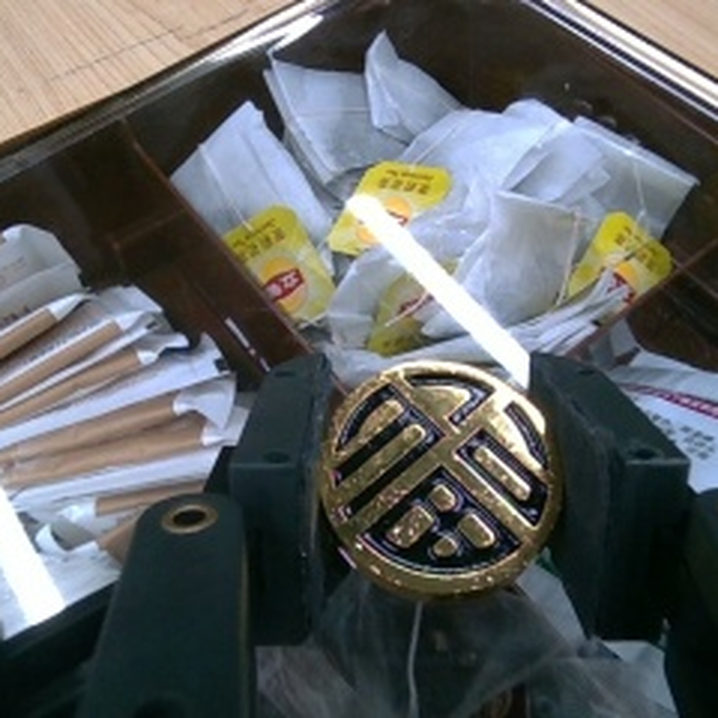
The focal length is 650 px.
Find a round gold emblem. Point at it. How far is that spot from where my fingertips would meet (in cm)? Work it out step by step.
Where the fingertips would meet: pixel (424, 396), depth ≈ 11.2 cm
Round gold emblem: pixel (441, 495), depth ≈ 8.3 cm
Ahead = object depth - fingertip depth = 8.3 - 11.2 = -2.9 cm
Right of the fingertips ≈ 0.0 cm
Down from the fingertips ≈ 1.1 cm
Straight-line distance = sqrt(ahead^2 + right^2 + down^2) = sqrt((-2.9)^2 + 0.0^2 + 1.1^2) = 3.1 cm
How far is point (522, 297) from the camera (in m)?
0.169
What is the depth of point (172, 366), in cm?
16.0
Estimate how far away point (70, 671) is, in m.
0.062
